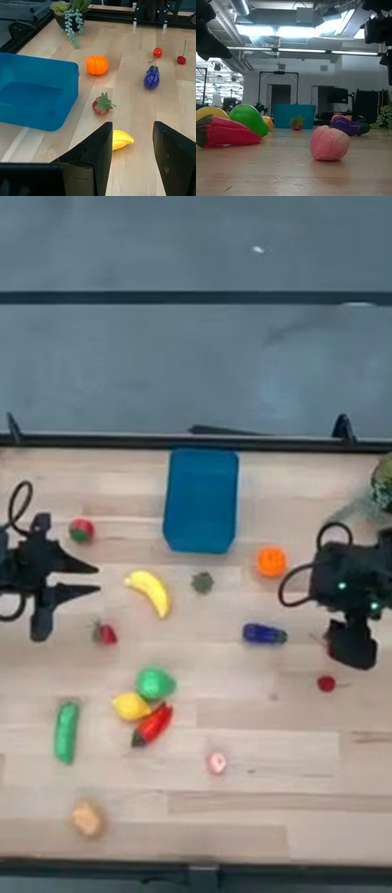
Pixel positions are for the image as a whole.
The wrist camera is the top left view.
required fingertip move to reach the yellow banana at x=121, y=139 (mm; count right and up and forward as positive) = (-5, -91, +131)
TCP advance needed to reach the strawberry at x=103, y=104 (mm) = 200
